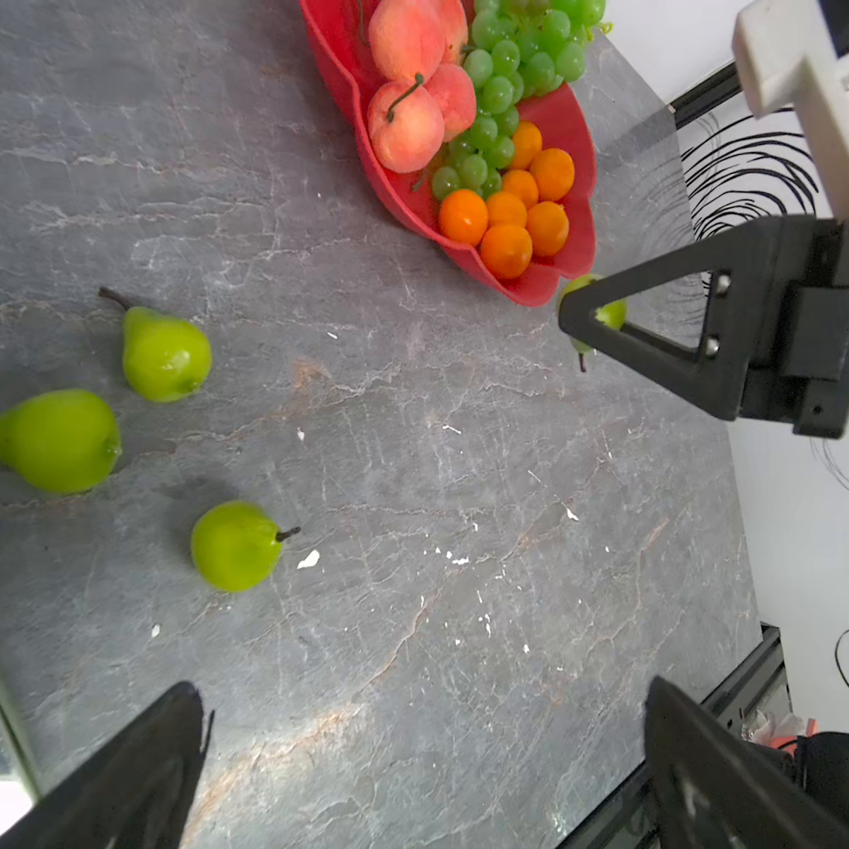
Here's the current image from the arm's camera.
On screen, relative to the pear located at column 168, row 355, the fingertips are lower.
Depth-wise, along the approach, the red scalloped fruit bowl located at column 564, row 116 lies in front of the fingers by 36.5 cm.
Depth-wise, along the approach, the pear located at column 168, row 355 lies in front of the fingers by 9.7 cm.
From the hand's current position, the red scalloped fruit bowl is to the right.
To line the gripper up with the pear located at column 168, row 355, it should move 8.9 cm to the left and 3.5 cm up.
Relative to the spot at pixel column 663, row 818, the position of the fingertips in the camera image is higher.
